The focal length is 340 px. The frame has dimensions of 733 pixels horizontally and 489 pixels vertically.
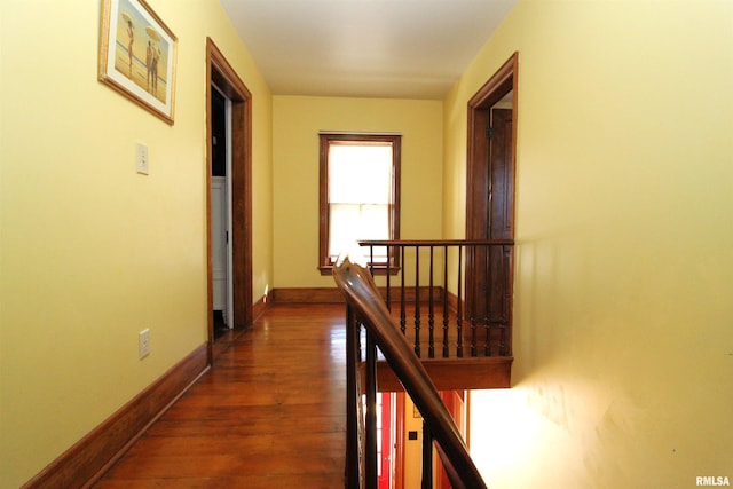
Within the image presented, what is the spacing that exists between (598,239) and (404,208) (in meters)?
2.89

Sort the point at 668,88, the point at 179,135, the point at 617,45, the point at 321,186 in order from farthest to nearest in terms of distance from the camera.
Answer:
the point at 321,186 → the point at 179,135 → the point at 617,45 → the point at 668,88

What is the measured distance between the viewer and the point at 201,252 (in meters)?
2.19

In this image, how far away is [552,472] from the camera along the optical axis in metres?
2.00

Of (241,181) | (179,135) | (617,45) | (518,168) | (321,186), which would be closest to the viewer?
(617,45)

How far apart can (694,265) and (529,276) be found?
1.14 metres

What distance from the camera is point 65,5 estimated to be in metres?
1.12

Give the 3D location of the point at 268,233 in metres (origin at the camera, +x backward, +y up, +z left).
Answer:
(-4.11, 0.14, 1.19)

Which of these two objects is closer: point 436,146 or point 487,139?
point 487,139

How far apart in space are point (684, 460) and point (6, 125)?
2.38 m

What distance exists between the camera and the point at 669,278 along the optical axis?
4.12 ft

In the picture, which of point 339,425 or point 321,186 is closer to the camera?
point 339,425

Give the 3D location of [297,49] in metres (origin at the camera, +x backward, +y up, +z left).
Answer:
(-3.11, 1.79, 0.64)

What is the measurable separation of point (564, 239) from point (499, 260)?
4.79 feet

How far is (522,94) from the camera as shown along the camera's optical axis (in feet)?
7.79

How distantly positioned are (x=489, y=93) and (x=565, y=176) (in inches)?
56.2

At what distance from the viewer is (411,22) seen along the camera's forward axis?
2678 mm

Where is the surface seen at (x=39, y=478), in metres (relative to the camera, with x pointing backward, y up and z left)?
(-1.04, -0.71, 1.00)

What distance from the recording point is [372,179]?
442 cm

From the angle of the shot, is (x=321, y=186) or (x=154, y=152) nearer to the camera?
(x=154, y=152)

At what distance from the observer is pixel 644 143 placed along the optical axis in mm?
1351

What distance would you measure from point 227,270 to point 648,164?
307 centimetres

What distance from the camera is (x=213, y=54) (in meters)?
2.35
